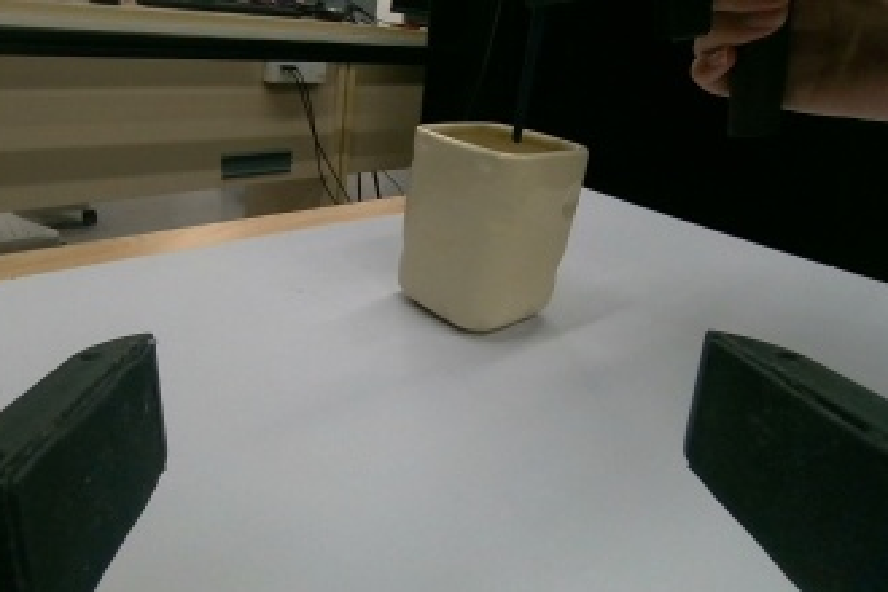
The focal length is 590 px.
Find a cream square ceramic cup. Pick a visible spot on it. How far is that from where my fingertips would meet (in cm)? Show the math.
Where the fingertips would meet: pixel (411, 362), depth ≈ 11.4 cm
Cream square ceramic cup: pixel (496, 187), depth ≈ 30.1 cm
Forward = object depth - fingertip depth = 30.1 - 11.4 = 18.7 cm
Right of the fingertips ≈ 6.0 cm
Down from the fingertips ≈ -7.8 cm
Total distance = √(forward² + right² + down²) = √(18.7² + 6.0² + (-7.8)²) = 21.1 cm
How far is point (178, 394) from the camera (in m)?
0.276
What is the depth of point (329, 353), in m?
0.319
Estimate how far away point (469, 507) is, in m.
0.227
